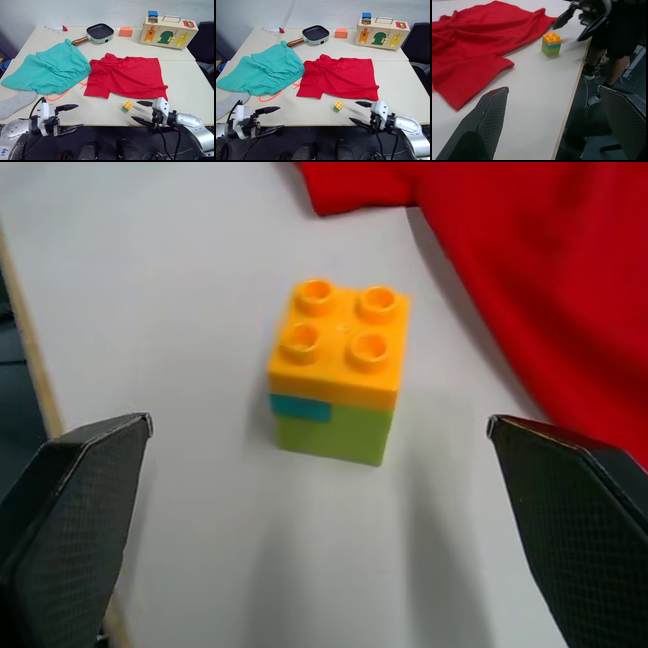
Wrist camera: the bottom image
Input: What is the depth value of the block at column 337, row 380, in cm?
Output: 11.0 cm
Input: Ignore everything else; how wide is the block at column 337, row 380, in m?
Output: 0.029 m
